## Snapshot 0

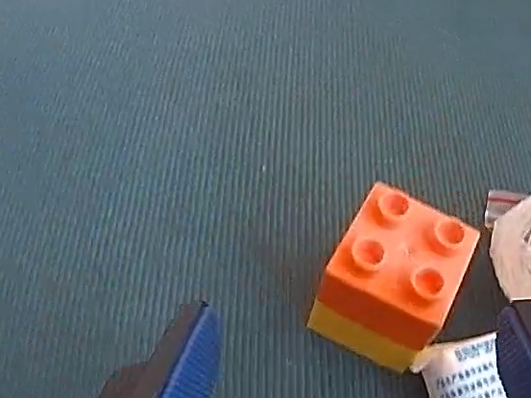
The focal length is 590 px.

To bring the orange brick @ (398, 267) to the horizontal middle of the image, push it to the left.
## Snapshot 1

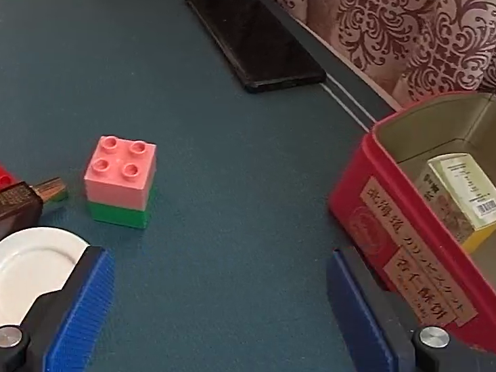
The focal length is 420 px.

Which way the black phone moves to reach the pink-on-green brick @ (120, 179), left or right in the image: left.
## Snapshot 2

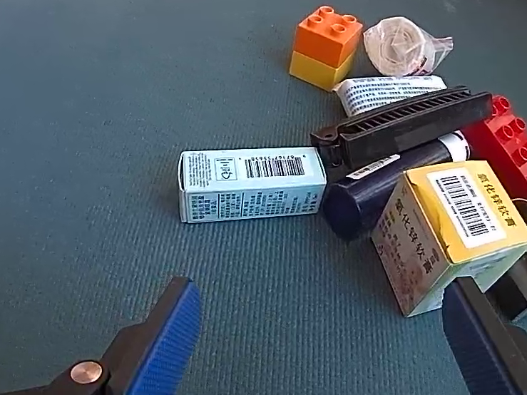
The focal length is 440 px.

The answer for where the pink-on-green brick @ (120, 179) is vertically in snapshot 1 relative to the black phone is down.
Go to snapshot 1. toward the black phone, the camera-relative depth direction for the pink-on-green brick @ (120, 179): farther
